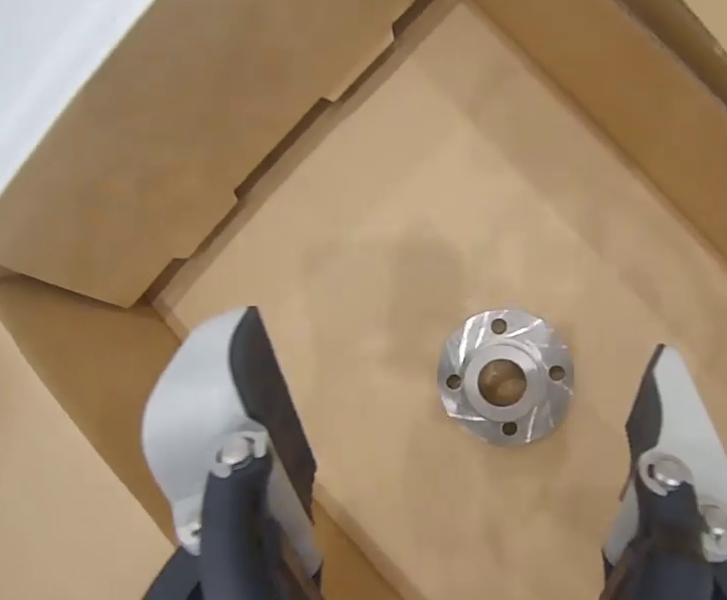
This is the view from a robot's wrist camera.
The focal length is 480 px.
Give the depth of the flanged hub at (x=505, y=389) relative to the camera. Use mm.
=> 190
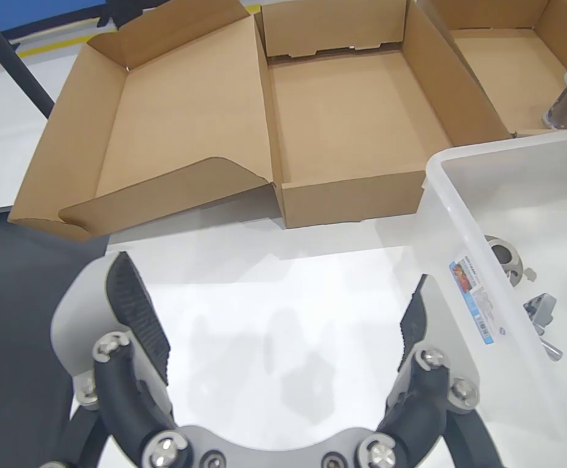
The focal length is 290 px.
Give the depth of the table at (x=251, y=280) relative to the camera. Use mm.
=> 279
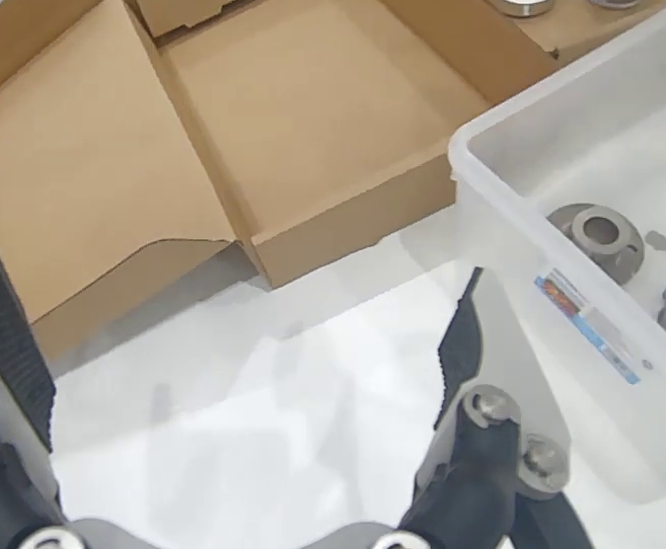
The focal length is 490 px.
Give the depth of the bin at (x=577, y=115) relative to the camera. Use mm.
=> 310
